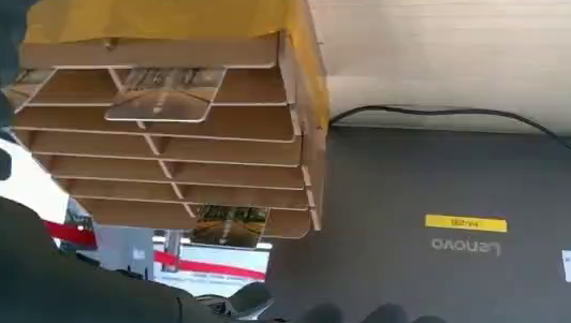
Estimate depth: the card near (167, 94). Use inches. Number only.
9.2
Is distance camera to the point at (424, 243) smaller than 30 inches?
yes
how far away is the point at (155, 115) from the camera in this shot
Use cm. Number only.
22.5
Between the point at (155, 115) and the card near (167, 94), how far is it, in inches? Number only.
0.5
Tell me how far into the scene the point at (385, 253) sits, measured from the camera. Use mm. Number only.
395
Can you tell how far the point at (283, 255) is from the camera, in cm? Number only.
40.9
